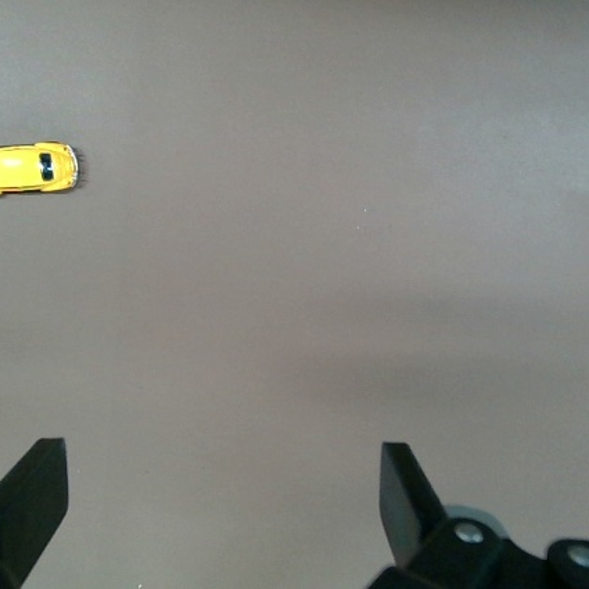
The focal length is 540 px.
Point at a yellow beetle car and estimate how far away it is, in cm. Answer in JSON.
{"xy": [33, 166], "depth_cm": 49.4}
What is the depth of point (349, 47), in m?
0.527
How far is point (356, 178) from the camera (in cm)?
54.6
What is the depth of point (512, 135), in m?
0.548
